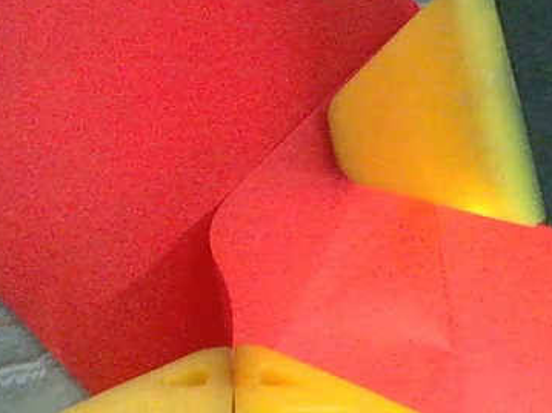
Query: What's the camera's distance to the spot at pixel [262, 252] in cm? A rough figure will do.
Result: I'd estimate 10 cm.
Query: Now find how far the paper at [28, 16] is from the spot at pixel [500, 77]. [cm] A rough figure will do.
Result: approx 7 cm
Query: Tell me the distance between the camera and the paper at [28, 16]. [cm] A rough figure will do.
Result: Maybe 9 cm.
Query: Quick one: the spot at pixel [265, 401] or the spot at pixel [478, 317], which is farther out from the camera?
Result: My answer is the spot at pixel [478, 317].
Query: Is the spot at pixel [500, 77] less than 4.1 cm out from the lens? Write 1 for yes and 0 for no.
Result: 0
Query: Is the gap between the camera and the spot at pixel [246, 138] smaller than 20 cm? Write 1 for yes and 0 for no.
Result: 1
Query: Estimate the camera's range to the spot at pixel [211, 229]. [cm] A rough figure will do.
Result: That's 10 cm.
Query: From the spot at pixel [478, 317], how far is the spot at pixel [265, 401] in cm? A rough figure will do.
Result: 6 cm or so.
